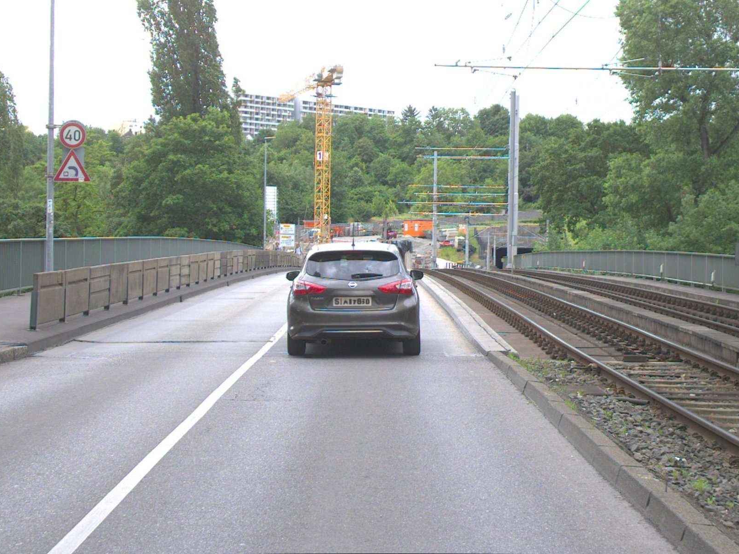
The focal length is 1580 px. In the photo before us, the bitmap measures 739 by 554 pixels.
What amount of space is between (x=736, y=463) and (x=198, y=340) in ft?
43.3

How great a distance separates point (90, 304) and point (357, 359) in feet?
24.1

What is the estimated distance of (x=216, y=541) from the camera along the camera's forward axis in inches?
326

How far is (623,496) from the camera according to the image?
9.72m

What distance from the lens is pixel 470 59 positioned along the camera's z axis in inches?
1401

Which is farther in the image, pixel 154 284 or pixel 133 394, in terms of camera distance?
pixel 154 284

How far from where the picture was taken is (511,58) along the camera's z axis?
35652 millimetres

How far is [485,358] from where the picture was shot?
67.5 feet

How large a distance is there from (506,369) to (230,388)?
4017 millimetres

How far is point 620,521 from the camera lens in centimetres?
892

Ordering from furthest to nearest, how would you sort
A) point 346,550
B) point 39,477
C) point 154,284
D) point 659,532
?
point 154,284, point 39,477, point 659,532, point 346,550

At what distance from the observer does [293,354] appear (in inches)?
830

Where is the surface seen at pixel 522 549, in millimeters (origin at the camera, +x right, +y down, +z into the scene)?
(781, 1383, 8074)

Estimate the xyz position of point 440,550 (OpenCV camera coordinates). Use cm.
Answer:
(36, 138, 804)

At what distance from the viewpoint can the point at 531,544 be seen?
8.12 meters

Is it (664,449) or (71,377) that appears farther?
(71,377)

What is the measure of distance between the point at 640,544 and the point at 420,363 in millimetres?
11379

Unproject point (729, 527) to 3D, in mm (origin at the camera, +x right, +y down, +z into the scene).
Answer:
(1952, 1348, 8573)

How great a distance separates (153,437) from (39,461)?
1485 mm

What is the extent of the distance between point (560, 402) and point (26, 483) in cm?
550

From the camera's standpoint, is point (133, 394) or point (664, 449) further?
point (133, 394)

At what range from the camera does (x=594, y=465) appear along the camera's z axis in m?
11.1

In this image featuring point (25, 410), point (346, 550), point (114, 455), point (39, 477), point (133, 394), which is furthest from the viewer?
point (133, 394)
